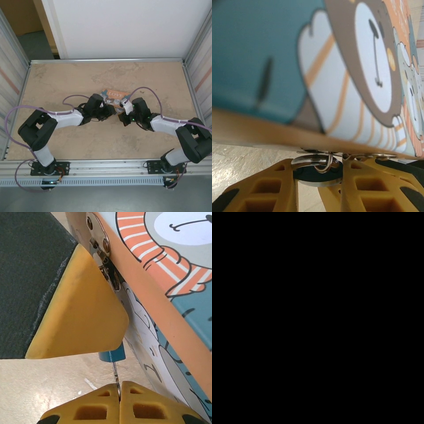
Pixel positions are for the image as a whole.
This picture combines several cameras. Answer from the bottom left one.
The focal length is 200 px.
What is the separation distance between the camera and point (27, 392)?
0.558 ft

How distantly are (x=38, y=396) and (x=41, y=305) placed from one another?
134mm

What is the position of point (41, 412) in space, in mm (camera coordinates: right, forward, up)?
(-51, 159, -75)

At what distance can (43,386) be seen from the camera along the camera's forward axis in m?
0.167

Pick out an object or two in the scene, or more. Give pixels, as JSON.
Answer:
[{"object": "key", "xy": [115, 378]}, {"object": "cat tin", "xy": [211, 276]}, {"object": "blue padlock", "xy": [112, 354]}]

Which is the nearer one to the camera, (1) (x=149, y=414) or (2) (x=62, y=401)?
(1) (x=149, y=414)

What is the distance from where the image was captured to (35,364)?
0.178m

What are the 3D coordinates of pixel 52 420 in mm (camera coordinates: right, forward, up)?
(-17, 62, -32)

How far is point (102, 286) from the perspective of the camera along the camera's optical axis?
0.065 meters

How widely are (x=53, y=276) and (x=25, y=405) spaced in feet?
0.486

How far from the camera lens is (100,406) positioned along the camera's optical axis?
0.072 meters

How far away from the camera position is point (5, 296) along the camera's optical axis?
0.167 ft

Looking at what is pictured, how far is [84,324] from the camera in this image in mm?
66

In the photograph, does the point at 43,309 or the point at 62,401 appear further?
the point at 62,401

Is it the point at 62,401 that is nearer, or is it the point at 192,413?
the point at 192,413

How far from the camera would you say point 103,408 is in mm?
72

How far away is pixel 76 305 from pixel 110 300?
0.015 metres
